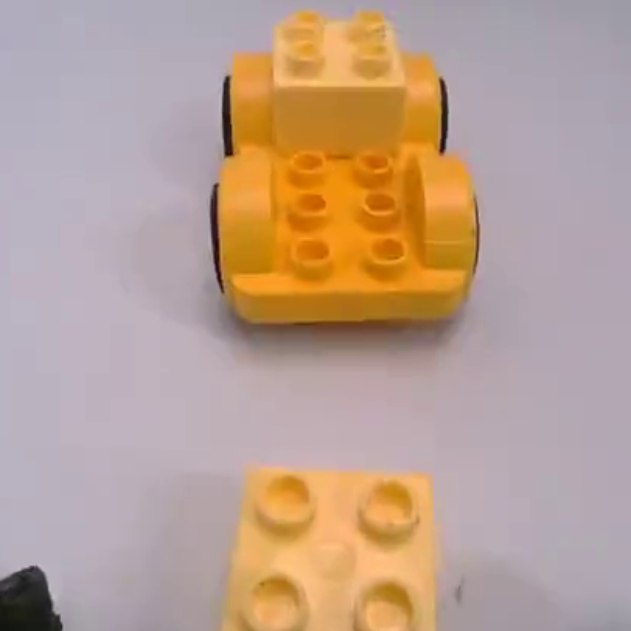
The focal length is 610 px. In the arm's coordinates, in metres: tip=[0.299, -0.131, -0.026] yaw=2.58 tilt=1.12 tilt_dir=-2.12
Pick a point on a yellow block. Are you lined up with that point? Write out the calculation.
Yellow block: at (330, 605)
Where the gripper would land if it went straight down: (350, 599)
Gap right in the picture ~ -0.003 m
Gap up in the picture ~ -0.003 m
Picture right, in the arm's axes = (cos(yaw), sin(yaw)) = (cos(2.58), sin(2.58)) = (-0.846, 0.533)
Picture up, in the arm's axes = (-sin(yaw), cos(yaw)) = (-0.533, -0.846)
Move = gap right * picture right + gap up * picture up = -0.003 * (-0.846, 0.533) + (-0.003) * (-0.533, -0.846) = (0.004, 0.001) m
Target = tip + move = (0.299, -0.131) + (0.004, 0.001) = (0.303, -0.130) m
Length of the move = sqrt(0.004**2 + 0.001**2) = 0.004 m
Lined up (within 0.02 m)? 0.004 < 0.02, so yes
